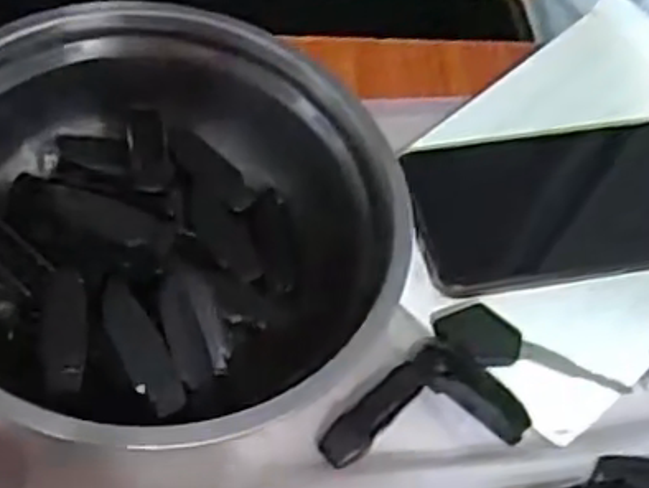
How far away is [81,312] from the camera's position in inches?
14.21

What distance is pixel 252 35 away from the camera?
0.414 meters

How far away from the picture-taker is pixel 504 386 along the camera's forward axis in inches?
15.78

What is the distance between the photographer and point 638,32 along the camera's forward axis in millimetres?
514

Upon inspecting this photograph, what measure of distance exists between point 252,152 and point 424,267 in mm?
93

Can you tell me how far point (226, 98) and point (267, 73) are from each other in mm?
22

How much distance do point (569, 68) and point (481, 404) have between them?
0.192m

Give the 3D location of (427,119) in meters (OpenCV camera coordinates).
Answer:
(0.049, -0.060, 0.478)

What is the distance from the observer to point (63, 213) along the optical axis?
366mm

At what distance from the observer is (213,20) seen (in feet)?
1.351

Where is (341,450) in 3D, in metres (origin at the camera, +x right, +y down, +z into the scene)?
(0.007, 0.083, 0.372)

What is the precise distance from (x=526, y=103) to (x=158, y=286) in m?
0.221

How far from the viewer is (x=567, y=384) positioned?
1.341 ft

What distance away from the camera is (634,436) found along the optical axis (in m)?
0.402

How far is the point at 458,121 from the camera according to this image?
476mm

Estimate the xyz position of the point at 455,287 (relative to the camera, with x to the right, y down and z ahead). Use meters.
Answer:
(0.056, 0.020, 0.422)

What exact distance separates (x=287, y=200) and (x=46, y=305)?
120 mm

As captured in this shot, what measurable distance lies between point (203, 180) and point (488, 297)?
0.448 feet
